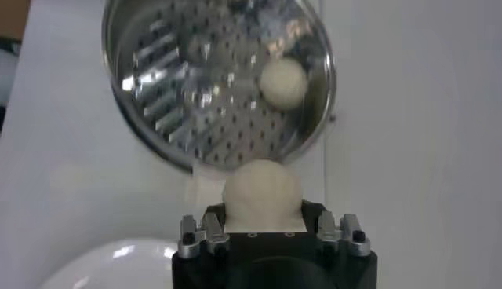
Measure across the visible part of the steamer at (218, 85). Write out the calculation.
True size: about 27.5 cm
Endpoints: (112, 85), (335, 85)
Size in the image = 335 - 112 = 223 px
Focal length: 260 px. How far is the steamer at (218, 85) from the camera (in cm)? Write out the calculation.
Distance from the camera = focal length * true size / size in the image = 260 * 27.5 / 223 = 32.1 cm
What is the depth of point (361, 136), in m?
0.604
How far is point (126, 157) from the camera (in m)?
0.452
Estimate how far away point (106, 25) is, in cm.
26.5
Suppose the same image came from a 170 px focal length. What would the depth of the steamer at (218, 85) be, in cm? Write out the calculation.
Distance from the camera = focal length * true size / size in the image = 170 * 27.5 / 223 = 21.0 cm
